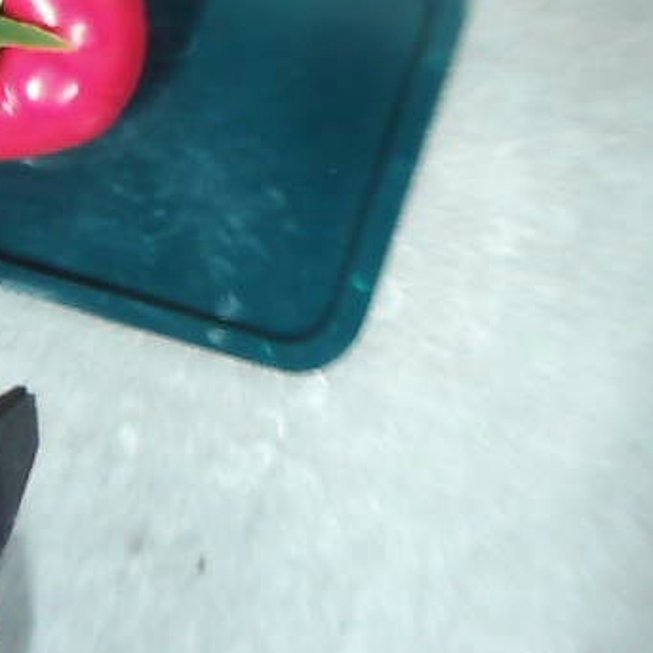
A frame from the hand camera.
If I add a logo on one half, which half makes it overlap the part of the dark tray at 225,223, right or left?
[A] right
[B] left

B

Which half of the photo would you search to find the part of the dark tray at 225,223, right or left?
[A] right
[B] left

B

